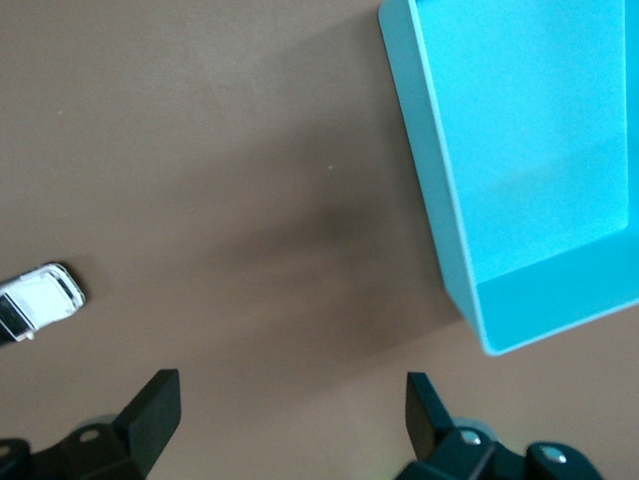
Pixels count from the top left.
How far is the spot at pixel (x=615, y=463) located from the spot at pixel (x=554, y=68), in inches? Round it.
23 inches
How far is the spot at pixel (x=158, y=220) from where the picture was taken, in inches? Round it.
14 inches
How far off is the spot at pixel (x=211, y=298) from whoever took this picture, in inches? Round it.
16 inches
please estimate depth for the spot at pixel (x=70, y=85)
Answer in inches. Round it.
12 inches
the spot at pixel (x=554, y=68) further than 10 inches from cam
yes
How far away does the spot at pixel (x=316, y=109) sit from the point where this was shot, in inches? Round it.
14 inches
